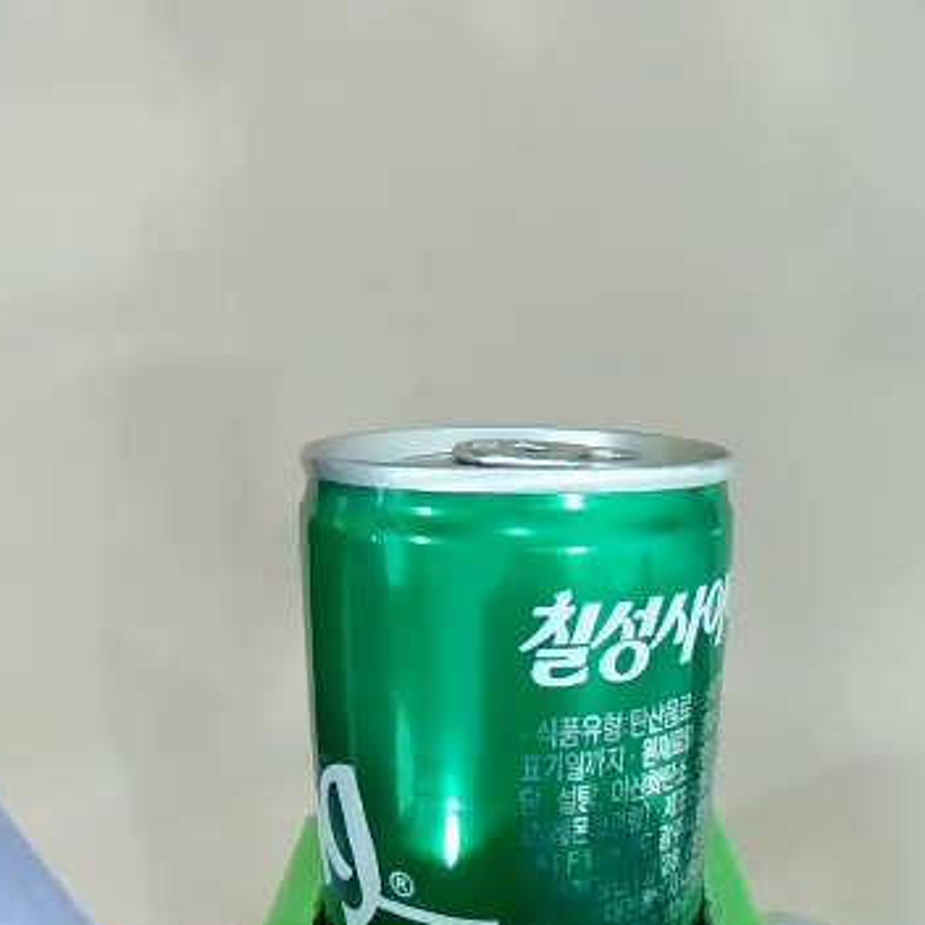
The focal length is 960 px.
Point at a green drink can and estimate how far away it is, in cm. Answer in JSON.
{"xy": [518, 587], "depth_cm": 9.3}
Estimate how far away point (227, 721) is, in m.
0.393
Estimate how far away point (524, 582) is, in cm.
9.3
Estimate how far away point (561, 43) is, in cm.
29.7
